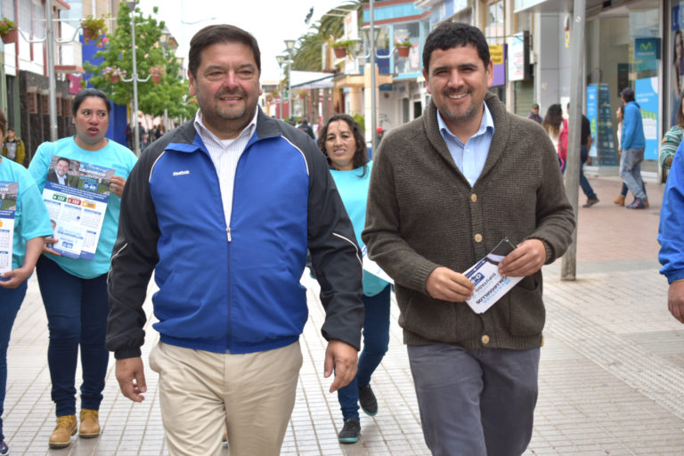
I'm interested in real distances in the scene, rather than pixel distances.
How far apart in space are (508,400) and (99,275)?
2623 millimetres

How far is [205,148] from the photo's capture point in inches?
123

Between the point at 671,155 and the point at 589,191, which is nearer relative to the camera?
the point at 671,155

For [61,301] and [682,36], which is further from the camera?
[682,36]

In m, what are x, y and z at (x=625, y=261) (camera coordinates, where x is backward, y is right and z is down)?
(-10.82, 3.36, 0.40)

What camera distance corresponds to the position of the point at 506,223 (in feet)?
10.9

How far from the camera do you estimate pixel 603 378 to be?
6207 millimetres

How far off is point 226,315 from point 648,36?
2045 centimetres

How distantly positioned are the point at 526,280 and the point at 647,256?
8.33 metres

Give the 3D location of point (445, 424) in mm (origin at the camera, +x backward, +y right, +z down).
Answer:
(-3283, 373, 707)

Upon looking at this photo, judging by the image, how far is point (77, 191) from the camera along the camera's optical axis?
5.12m

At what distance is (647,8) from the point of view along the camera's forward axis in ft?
70.6

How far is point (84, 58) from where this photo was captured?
180ft

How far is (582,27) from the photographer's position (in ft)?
32.0

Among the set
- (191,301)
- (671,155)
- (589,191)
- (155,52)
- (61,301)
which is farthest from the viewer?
(155,52)

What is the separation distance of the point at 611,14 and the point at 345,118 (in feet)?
67.8

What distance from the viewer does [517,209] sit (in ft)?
11.0

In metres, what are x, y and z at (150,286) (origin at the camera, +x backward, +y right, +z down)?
(-10.13, -2.12, 0.65)

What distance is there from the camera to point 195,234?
3051 mm

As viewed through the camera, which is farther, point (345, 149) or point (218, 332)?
point (345, 149)

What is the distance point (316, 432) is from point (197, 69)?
2.80 metres

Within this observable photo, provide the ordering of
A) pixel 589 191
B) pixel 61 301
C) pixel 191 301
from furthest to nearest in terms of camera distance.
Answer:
pixel 589 191, pixel 61 301, pixel 191 301

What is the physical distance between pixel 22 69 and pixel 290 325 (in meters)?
35.6
